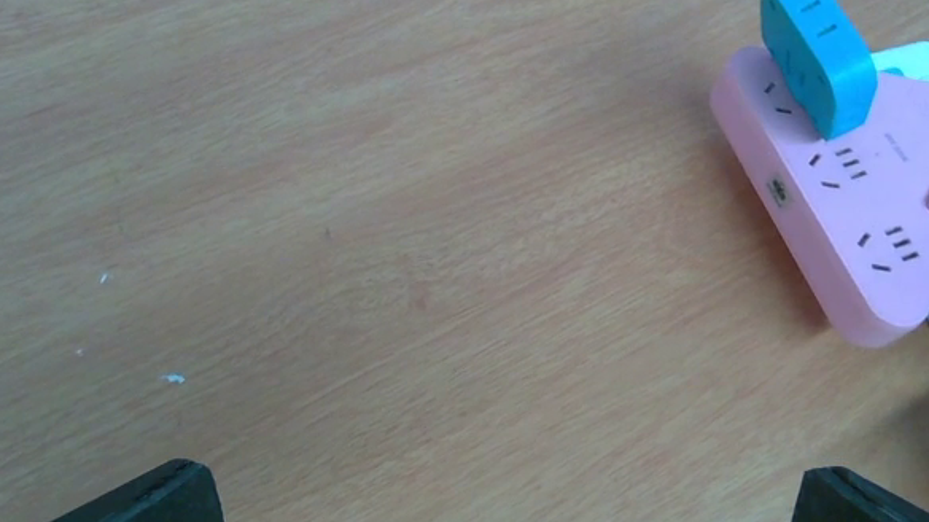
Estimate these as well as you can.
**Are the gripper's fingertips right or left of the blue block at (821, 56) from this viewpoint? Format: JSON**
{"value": "left"}

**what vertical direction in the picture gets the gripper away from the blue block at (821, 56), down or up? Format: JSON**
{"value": "down"}

